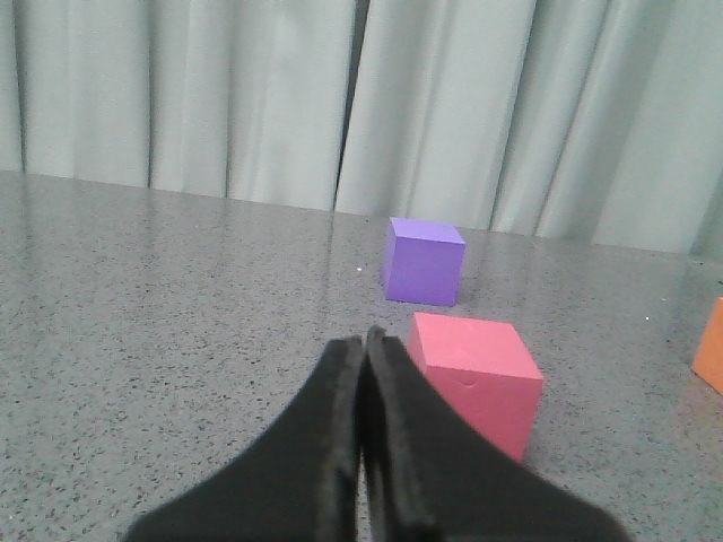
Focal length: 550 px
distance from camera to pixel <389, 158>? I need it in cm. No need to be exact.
72 centimetres
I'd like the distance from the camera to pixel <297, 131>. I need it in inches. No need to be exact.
28 inches
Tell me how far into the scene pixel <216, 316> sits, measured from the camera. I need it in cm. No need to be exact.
42 centimetres
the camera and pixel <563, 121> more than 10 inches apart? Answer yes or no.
yes
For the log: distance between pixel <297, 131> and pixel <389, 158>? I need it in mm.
123 millimetres
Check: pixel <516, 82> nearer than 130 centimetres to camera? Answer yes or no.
yes
